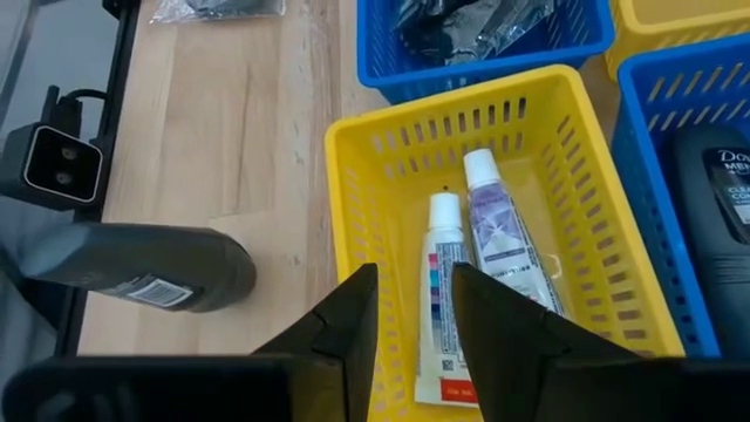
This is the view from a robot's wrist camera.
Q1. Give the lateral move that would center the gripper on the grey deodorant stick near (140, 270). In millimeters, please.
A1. 104 millimeters left

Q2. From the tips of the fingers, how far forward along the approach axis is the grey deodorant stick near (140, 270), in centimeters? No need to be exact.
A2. approximately 3 centimeters

